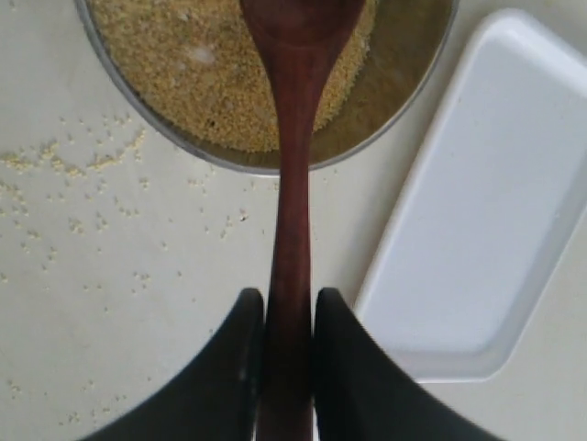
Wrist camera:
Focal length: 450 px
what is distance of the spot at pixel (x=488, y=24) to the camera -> ~0.266 m.
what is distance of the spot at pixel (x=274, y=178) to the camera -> ~0.244 m.
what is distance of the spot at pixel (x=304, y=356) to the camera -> ~0.099 m.
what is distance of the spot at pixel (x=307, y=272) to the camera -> ~0.107 m.
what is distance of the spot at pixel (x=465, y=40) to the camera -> ~0.269 m.
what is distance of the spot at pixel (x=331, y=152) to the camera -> ~0.180 m.
